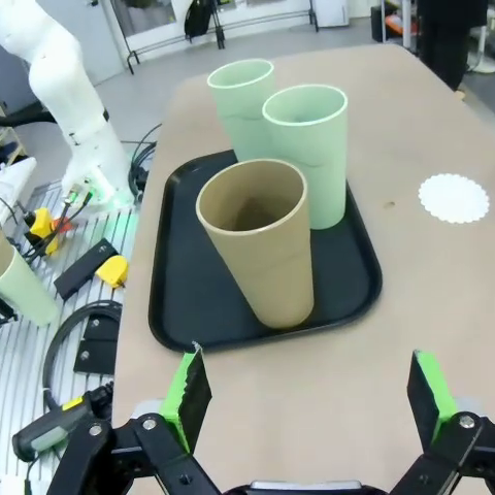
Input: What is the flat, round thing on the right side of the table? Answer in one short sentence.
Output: It is a white coaster or doily with a scalloped edge.
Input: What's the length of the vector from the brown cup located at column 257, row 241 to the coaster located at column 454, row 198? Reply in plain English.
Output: About 0.322m.
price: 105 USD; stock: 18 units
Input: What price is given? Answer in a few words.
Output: 105 USD
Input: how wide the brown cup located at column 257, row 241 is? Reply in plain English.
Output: Maybe 0.074m.
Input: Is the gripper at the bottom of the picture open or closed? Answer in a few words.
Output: It is open.
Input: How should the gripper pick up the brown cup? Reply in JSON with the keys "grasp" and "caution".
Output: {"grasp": "close the fingers around the sides of the cup, below the rim", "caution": "grip gently and avoid knocking the cups behind it"}
